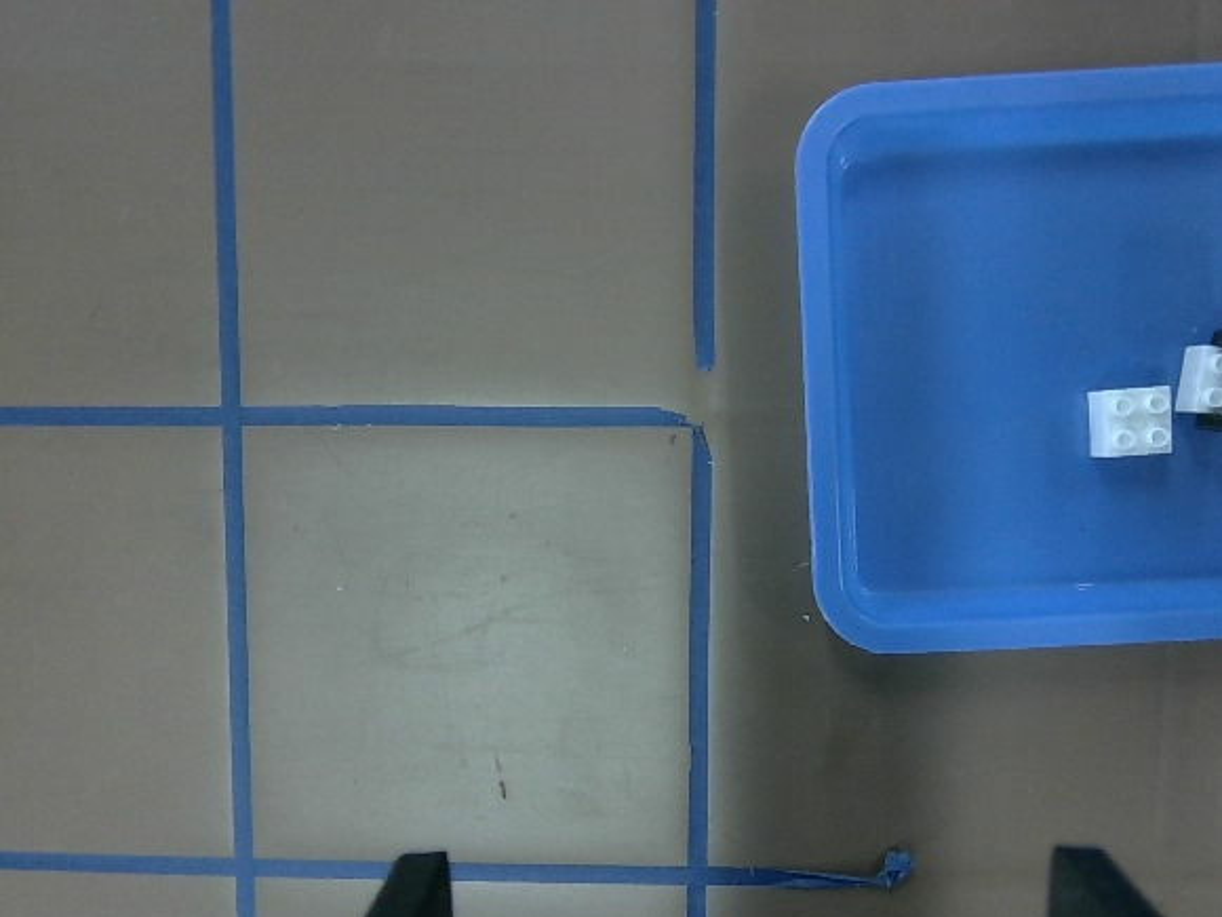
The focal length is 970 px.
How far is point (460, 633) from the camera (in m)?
0.509
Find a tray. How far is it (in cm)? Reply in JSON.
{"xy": [1022, 241], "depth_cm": 48.1}
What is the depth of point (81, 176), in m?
0.497
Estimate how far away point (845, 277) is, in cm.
48.4
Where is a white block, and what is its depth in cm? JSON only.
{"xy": [1130, 420], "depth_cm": 46.8}
